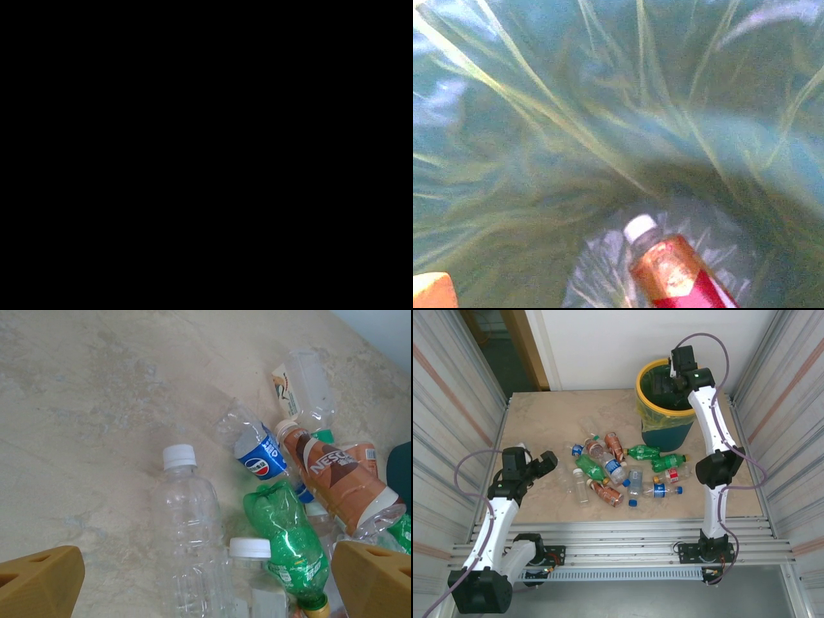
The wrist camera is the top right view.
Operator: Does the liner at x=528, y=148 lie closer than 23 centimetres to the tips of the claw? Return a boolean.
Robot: True
